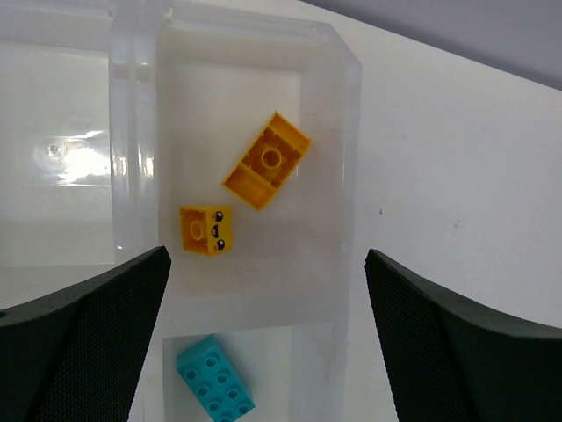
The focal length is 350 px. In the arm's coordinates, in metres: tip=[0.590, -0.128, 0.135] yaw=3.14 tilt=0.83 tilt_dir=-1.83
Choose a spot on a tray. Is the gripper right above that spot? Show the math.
Tray: pixel (349, 158)
Going straight down, the gripper lands at: (232, 224)
Offset right in the picture ≈ 0.057 m
Offset up in the picture ≈ 0.045 m
Picture right, in the arm's axes = (cos(yaw), sin(yaw)) = (cos(3.14), sin(3.14)) = (-1.000, 0.002)
Picture up, in the arm's axes = (-sin(yaw), cos(yaw)) = (-0.002, -1.000)
Move = offset right × picture right + offset up × picture up = 0.057 × (-1.000, 0.002) + 0.045 × (-0.002, -1.000) = (-0.057, -0.045) m
Goal = tip + move = (0.590, -0.128) + (-0.057, -0.045) = (0.533, -0.173) m
Distance to move = √((-0.057)² + (-0.045)²) = 0.073 m
Lined up (within 0.02 m)? 0.073 ≥ 0.02, so no
